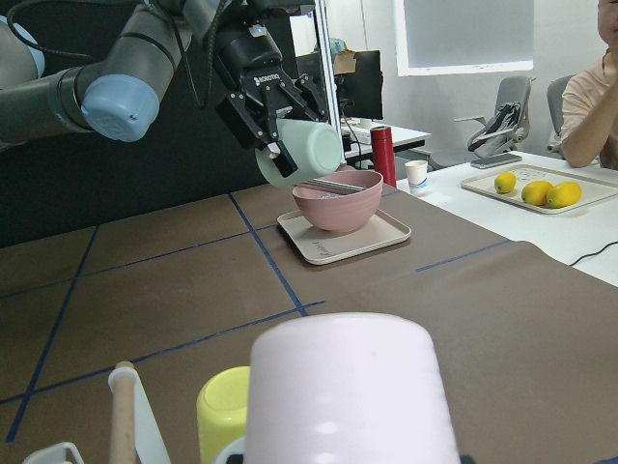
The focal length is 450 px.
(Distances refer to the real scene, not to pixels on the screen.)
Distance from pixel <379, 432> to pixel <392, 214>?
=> roughly 93.6 centimeters
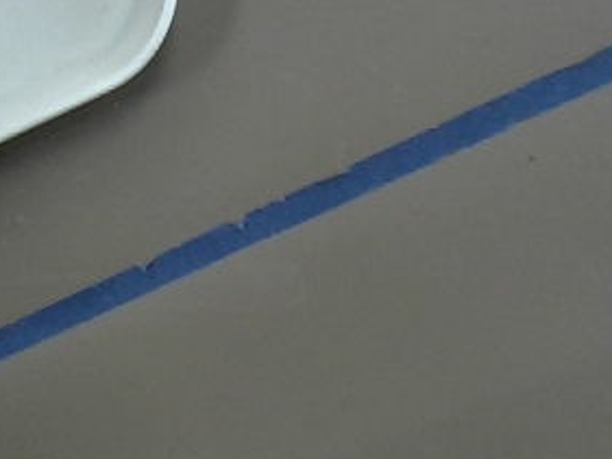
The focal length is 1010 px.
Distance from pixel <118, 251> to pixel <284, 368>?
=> roughly 6.3 centimeters
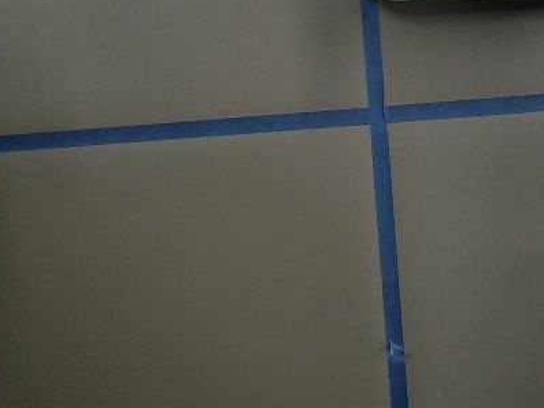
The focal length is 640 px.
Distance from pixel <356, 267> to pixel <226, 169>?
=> roughly 9.3 centimeters
